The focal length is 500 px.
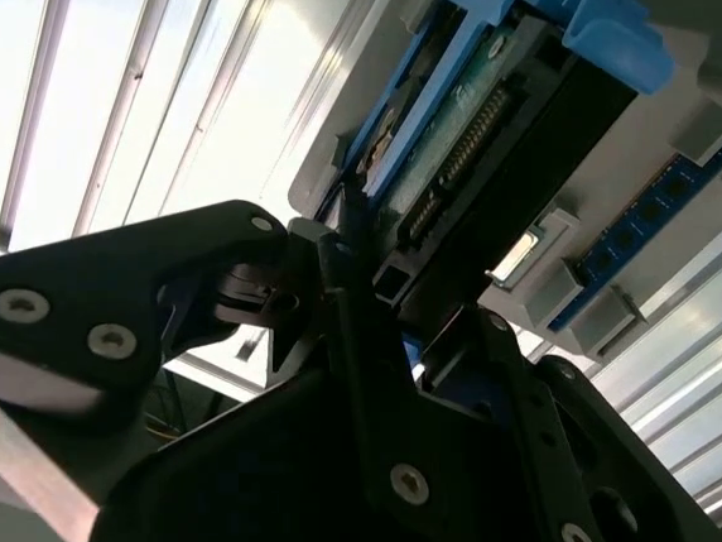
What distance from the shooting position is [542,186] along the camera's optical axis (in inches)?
3.85

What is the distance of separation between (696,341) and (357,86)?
10.22 inches

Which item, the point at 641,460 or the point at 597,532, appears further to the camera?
the point at 641,460

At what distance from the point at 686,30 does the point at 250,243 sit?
12.1 cm

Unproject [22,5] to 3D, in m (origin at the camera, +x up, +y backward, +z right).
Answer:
(0.122, -0.226, -0.156)

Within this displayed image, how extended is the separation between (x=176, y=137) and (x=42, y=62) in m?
0.070

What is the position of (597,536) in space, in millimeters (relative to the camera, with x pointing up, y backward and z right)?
(-39, -73, 35)

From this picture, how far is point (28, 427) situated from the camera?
6.4 cm

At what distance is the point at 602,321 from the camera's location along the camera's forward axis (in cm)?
28.1

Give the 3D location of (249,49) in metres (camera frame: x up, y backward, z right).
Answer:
(0.104, -0.233, -0.052)

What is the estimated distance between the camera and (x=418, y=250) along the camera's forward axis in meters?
0.110

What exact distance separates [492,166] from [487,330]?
0.138ft

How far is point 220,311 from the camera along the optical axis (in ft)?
0.354

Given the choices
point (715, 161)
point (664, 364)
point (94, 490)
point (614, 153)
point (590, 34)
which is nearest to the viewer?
point (94, 490)

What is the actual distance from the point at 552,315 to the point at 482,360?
174mm

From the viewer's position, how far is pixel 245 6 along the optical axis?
0.223m

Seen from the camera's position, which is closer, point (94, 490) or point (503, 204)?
point (94, 490)

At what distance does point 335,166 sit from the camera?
0.242 metres

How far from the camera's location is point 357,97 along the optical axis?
23.4 centimetres

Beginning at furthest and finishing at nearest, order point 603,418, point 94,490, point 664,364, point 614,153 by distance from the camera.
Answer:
point 664,364
point 614,153
point 603,418
point 94,490

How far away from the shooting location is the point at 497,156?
9.7cm

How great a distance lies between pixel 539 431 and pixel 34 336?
0.081m
